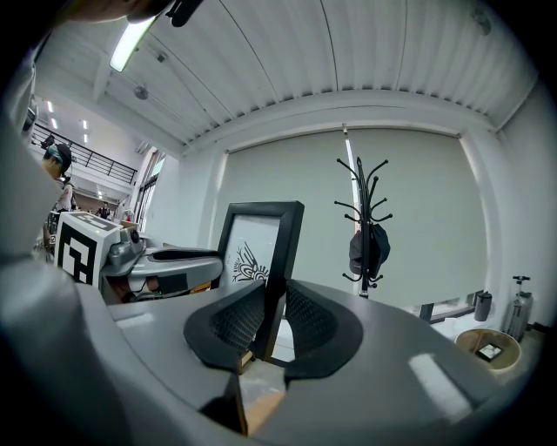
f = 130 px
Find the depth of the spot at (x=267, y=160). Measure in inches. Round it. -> It's about 62 inches away.
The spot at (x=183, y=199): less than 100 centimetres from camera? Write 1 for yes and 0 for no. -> 0
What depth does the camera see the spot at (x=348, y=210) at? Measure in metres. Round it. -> 1.13 metres from the camera.
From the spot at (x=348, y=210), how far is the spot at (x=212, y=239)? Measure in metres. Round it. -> It's about 1.65 metres.
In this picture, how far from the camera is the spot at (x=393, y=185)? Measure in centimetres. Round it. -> 100 centimetres.
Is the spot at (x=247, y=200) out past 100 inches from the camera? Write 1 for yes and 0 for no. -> 0
